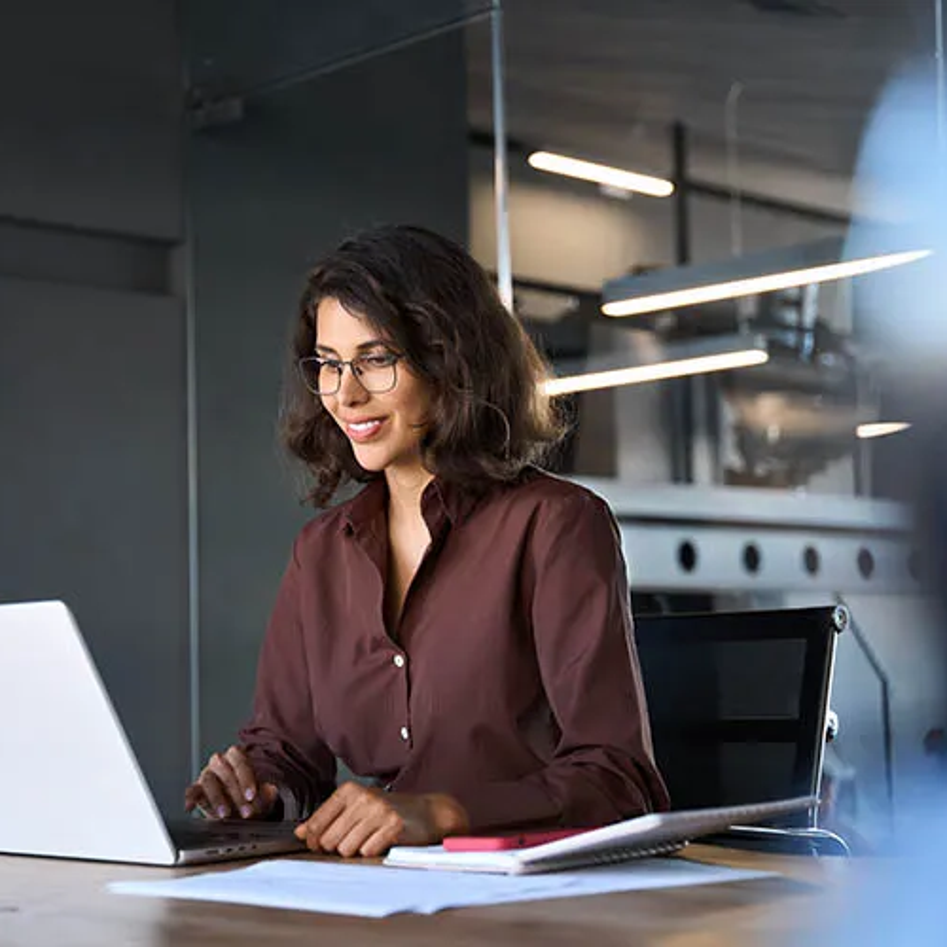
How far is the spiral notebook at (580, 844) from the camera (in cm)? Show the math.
Edge pixels: (386, 866), (812, 808)
True span ≈ 34.3 cm
Apparent span = √((812 − 386)² + (866 − 808)²) = 430 px
Focal length ≈ 1740 px
Distance from the camera = focal length × true span / apparent span = 1740 × 34.3 / 430 = 138.8 cm
